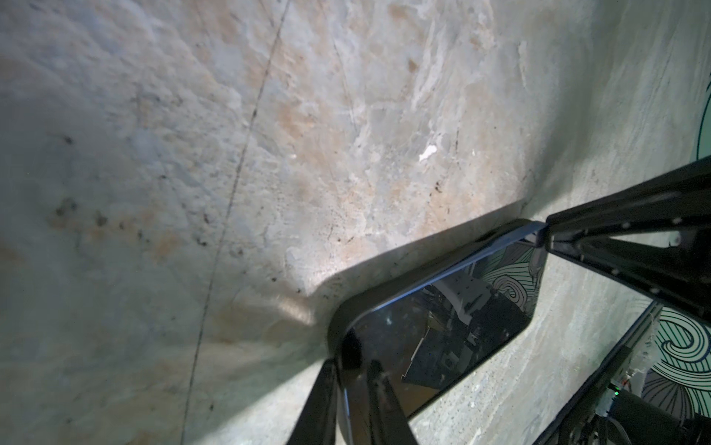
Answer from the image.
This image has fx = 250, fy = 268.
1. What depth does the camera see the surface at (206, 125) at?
Approximately 70 millimeters
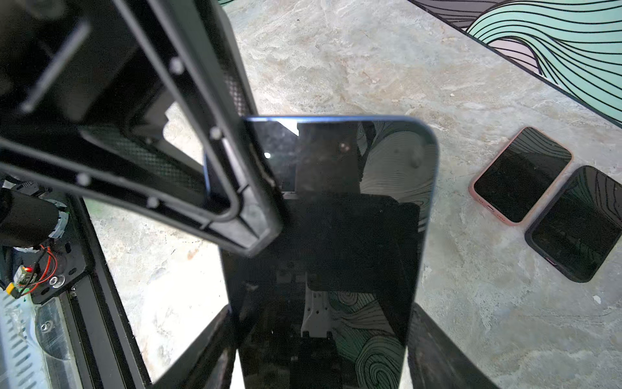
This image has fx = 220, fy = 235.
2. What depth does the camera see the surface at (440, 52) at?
Approximately 417 millimeters
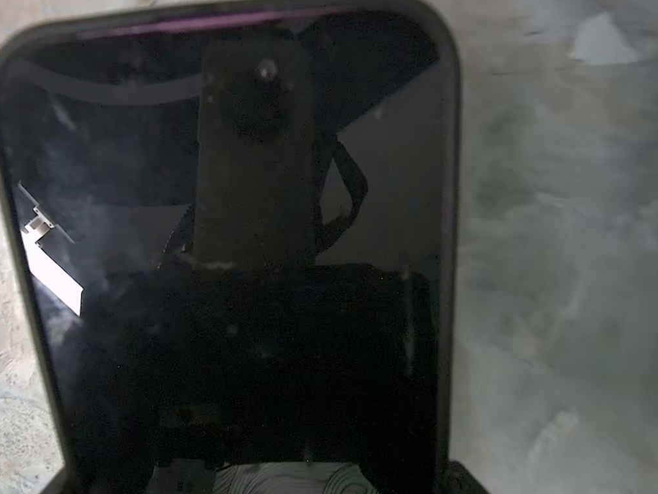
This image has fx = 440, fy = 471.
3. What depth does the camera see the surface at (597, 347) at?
Approximately 166 millimeters
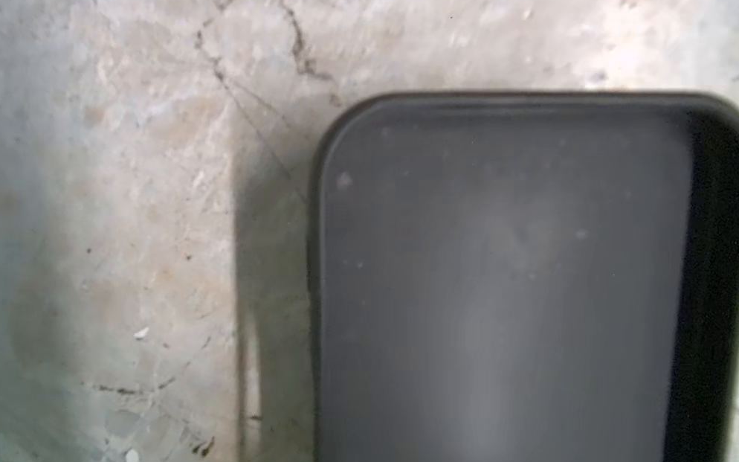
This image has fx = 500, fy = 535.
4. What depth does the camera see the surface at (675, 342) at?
Approximately 111 millimeters
